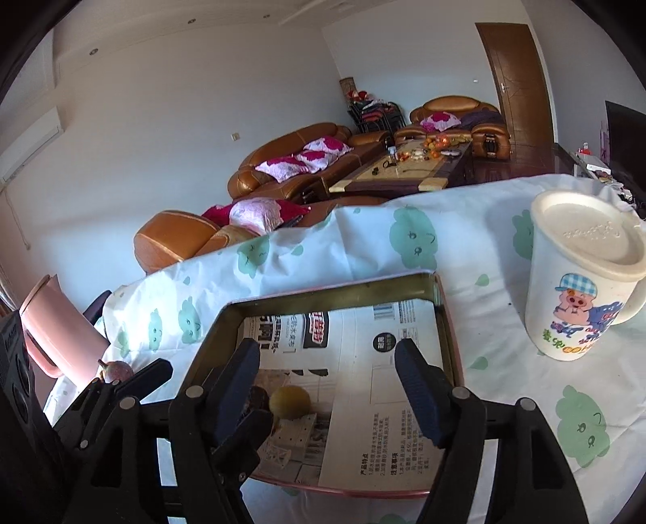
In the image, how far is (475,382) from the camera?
0.456ft

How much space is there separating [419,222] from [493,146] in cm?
307.8

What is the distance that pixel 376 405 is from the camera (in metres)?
0.154

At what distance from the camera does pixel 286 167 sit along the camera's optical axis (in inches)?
86.58

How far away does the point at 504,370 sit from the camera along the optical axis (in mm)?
135

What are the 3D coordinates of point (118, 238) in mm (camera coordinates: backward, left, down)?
(-1674, 1912, -359)

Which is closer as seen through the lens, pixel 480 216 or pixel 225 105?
pixel 480 216

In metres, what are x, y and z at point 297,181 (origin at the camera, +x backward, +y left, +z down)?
(-2.059, 0.249, -0.845)

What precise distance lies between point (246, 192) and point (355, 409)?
98.33 inches

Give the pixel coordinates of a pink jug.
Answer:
[53, 327]

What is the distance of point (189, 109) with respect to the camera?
6.201 feet

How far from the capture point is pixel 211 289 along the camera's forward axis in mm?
278

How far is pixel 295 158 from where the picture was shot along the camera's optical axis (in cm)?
237.5

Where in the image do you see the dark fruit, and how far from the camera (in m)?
[259, 399], 0.181 m

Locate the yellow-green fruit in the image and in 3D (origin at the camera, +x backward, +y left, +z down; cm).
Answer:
(290,402), at (-16.1, 2.6, 9.0)

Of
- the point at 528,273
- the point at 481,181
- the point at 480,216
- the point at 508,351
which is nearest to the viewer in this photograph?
the point at 508,351

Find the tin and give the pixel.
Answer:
[444,323]

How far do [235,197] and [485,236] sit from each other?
8.675ft

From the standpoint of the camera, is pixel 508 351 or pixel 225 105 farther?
pixel 225 105

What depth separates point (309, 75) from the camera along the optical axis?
2924 mm

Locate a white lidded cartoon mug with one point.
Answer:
(582, 278)

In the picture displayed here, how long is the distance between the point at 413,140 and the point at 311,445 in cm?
287.0
